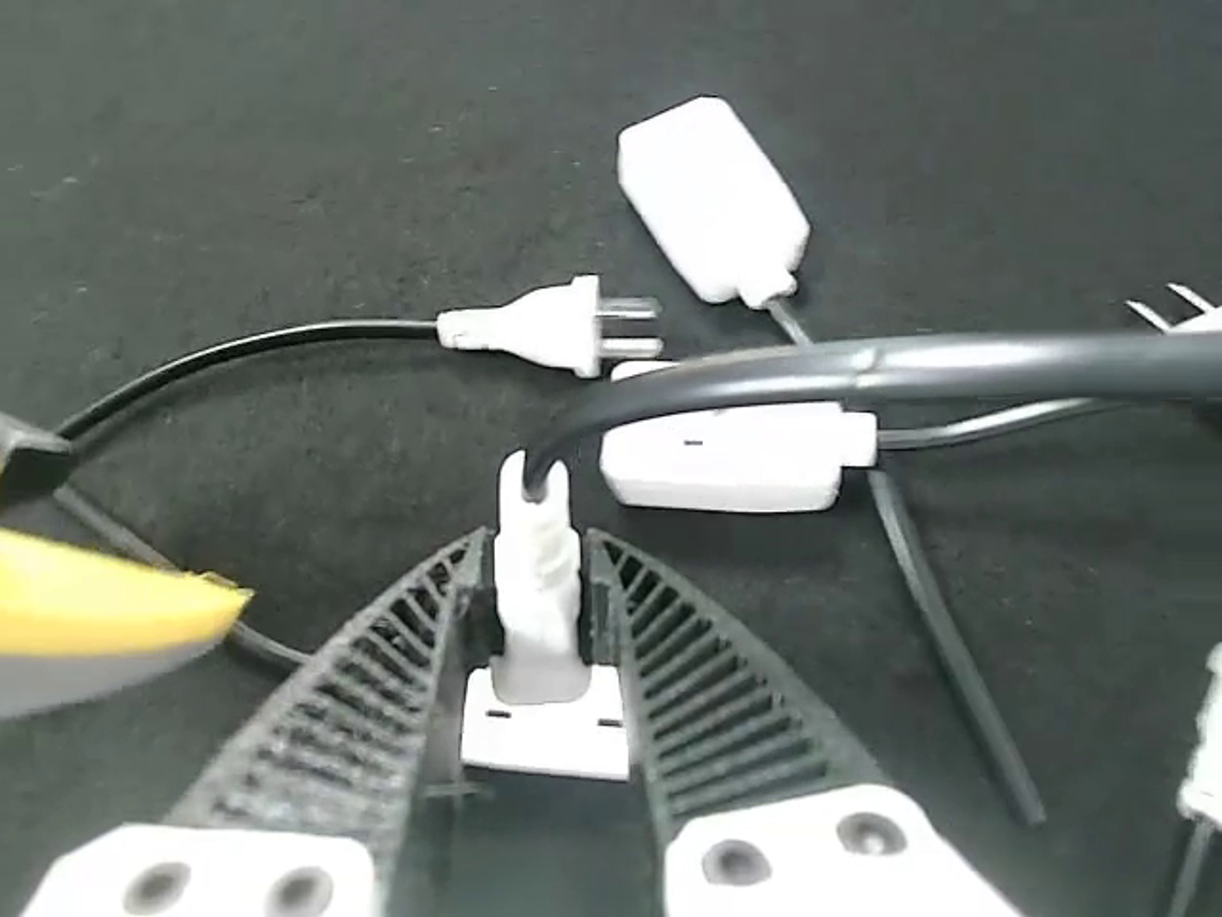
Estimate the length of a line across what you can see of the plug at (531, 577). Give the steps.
Real size ≈ 1.2 cm
Endpoints: (495, 580), (580, 574)
Size in the image = √((580 − 495)² + (580 − 574)²) = 85 px
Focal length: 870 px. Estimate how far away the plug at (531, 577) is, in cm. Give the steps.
Distance from the camera = focal length × real size ÷ size in the image = 870 × 1.2 ÷ 85 = 12.3 cm
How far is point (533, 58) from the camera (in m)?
0.281
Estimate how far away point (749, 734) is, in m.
0.091
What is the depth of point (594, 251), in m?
0.242
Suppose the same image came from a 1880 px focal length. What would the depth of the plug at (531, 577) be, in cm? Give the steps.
Distance from the camera = focal length × real size ÷ size in the image = 1880 × 1.2 ÷ 85 = 26.5 cm
